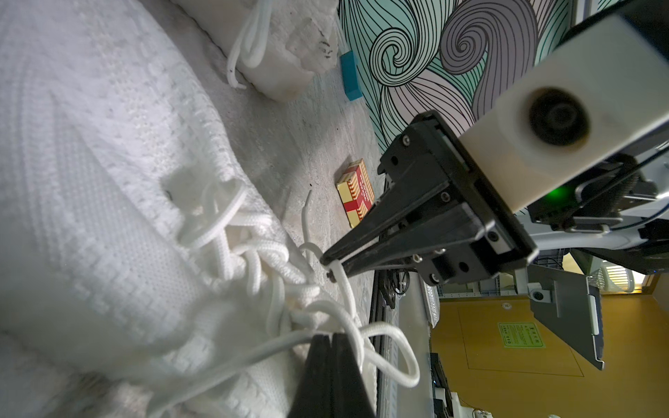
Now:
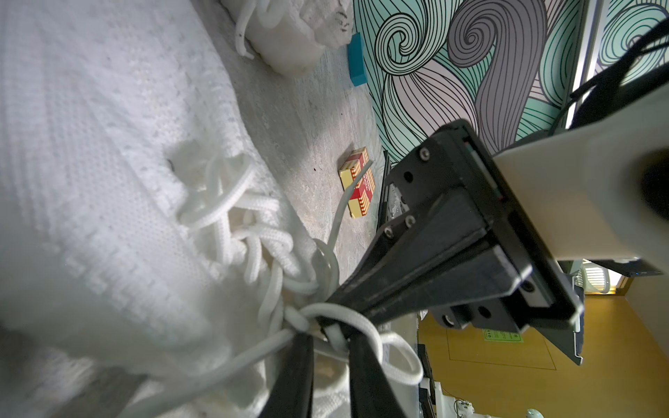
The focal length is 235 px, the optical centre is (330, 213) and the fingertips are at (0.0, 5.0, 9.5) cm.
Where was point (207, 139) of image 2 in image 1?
[201, 169]
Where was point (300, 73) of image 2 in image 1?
[292, 96]
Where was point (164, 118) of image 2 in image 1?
[162, 155]
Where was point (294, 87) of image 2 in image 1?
[288, 109]
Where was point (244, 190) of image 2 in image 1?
[237, 208]
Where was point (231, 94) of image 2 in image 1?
[220, 128]
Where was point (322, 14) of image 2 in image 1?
[306, 45]
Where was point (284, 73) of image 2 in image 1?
[276, 98]
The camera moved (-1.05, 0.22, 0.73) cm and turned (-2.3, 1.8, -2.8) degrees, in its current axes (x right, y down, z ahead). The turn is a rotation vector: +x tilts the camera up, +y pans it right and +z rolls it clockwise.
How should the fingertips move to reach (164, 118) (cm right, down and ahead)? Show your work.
Same point in image 1: (162, 155)
Lens distortion: small, but non-square pixels can throw off triangulation
Depth ≈ 7.6 cm
Right of the camera ≈ -5.3 cm
Down from the camera ≈ -2.9 cm
From the fingertips = (right, down, depth) - fingertips = (-5.3, -2.9, 7.6) - (0.0, 5.0, 9.5) = (-5.3, -7.9, -1.9) cm
Between the fingers? no
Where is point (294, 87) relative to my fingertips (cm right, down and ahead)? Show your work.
Same point in image 1: (288, 109)
Lens distortion: small
Without the rotation = (288, 109) rotated by (2.3, -1.8, 2.8) degrees = (285, 95)
Parallax in x = 285 - 294 = -9 px, too small to triangulate
Depth ≈ 22.1 cm
Right of the camera ≈ -3.3 cm
Down from the camera ≈ -11.1 cm
From the fingertips = (right, down, depth) - fingertips = (-3.3, -11.1, 22.1) - (0.0, 5.0, 9.5) = (-3.3, -16.1, 12.6) cm
Between the fingers? no
